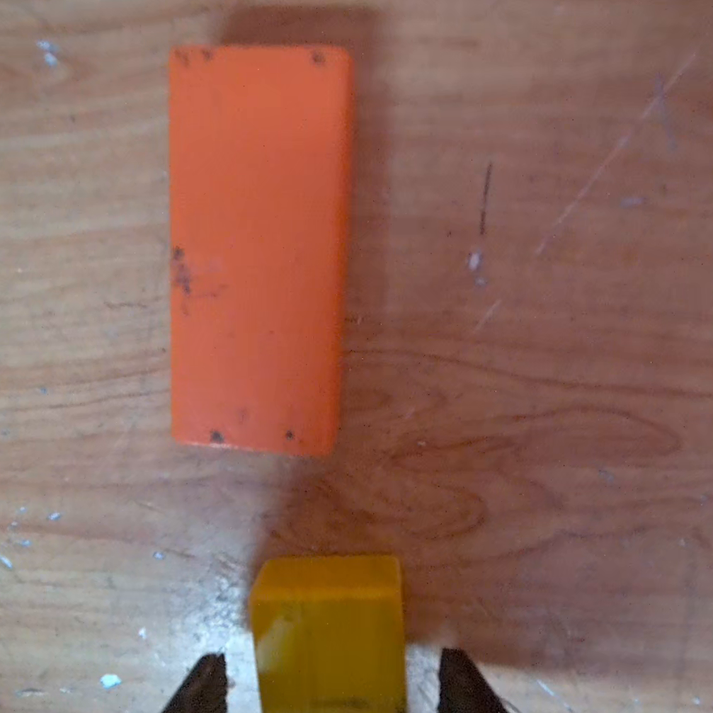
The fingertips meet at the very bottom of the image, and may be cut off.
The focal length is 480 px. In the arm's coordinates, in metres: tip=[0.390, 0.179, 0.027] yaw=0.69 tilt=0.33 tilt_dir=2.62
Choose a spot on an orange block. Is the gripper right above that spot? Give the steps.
Orange block: pixel (261, 104)
Where the gripper would land: (337, 679)
Offset right in the picture ≈ -0.013 m
Offset up in the picture ≈ 0.098 m
Picture right, in the arm's axes = (cos(yaw), sin(yaw)) = (cos(0.69), sin(0.69)) = (0.771, 0.637)
Picture up, in the arm's axes = (-sin(yaw), cos(yaw)) = (-0.637, 0.771)
Move = offset right × picture right + offset up × picture up = -0.013 × (0.771, 0.637) + 0.098 × (-0.637, 0.771) = (-0.072, 0.067) m
New position = tip + move = (0.390, 0.179) + (-0.072, 0.067) = (0.318, 0.246) m
Distance to move = √((-0.072)² + 0.067²) = 0.098 m
Lined up (within 0.02 m)? 0.098 ≥ 0.02, so no
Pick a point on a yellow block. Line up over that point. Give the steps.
Yellow block: pixel (328, 626)
Where the gripper would land: (337, 679)
Offset right in the picture ≈ -0.001 m
Offset up in the picture ≈ 0.016 m
Picture right, in the arm's axes = (cos(yaw), sin(yaw)) = (cos(0.69), sin(0.69)) = (0.771, 0.637)
Picture up, in the arm's axes = (-sin(yaw), cos(yaw)) = (-0.637, 0.771)
Move = offset right × picture right + offset up × picture up = -0.001 × (0.771, 0.637) + 0.016 × (-0.637, 0.771) = (-0.011, 0.012) m
New position = tip + move = (0.390, 0.179) + (-0.011, 0.012) = (0.379, 0.191) m
Distance to move = √((-0.011)² + 0.012²) = 0.016 m
Lined up to begin with (within 0.02 m)? 0.016 < 0.02, so yes
